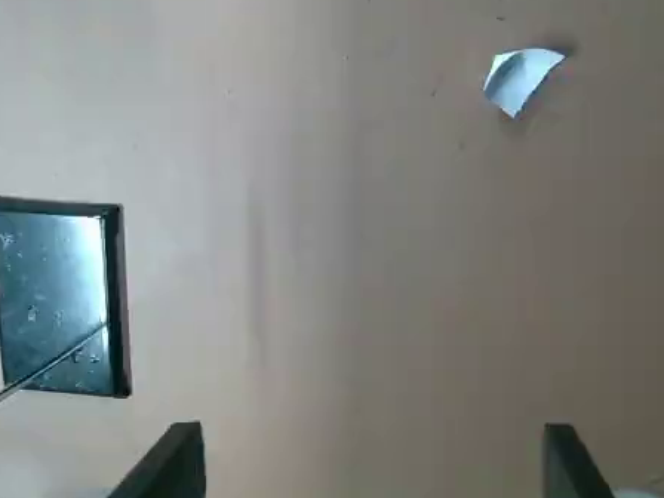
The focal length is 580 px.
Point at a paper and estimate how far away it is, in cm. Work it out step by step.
Pixel: (518, 71)
Opposite edges: (493, 101), (537, 48)
Apparent span = √((537 − 493)² + (101 − 48)²) = 69 px
Physical span ≈ 6.0 cm
Depth = focal length × physical span ÷ apparent span = 580 × 6.0 ÷ 69 = 50.4 cm
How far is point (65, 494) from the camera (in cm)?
64.5
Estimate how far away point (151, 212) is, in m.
0.57
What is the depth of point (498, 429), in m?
0.60
